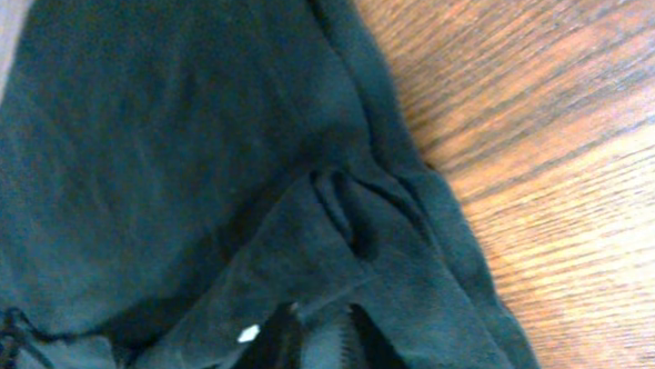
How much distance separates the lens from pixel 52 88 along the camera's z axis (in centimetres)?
18.1

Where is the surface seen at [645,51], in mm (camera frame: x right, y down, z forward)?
(65, -27, 74)

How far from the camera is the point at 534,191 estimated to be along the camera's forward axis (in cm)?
9.3

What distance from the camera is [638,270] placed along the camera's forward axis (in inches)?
3.46

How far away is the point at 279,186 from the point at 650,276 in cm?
10.6

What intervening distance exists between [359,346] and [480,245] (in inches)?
2.14

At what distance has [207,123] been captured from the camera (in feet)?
0.455

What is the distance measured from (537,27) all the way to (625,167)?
37mm

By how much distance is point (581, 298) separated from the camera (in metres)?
0.096

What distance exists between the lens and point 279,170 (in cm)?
12.8

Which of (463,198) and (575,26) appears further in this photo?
(463,198)

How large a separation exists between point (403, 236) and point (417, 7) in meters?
0.063

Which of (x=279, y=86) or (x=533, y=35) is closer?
(x=533, y=35)

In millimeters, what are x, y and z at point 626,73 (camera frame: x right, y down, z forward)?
(63, -23, 77)

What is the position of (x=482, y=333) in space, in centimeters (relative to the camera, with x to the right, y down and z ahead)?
(4.7, 4.6, 11.0)

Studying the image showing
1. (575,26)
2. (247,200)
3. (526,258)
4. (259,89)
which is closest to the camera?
(575,26)

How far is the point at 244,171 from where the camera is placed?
137 millimetres

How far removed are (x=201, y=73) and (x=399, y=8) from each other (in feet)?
0.246

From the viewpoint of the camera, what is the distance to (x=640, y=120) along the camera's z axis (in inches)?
3.09

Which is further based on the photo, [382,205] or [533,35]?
[382,205]

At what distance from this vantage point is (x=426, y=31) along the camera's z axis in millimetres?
92

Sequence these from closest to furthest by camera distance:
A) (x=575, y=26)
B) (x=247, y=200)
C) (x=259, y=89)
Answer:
1. (x=575, y=26)
2. (x=259, y=89)
3. (x=247, y=200)

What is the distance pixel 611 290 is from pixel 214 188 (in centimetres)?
13.4
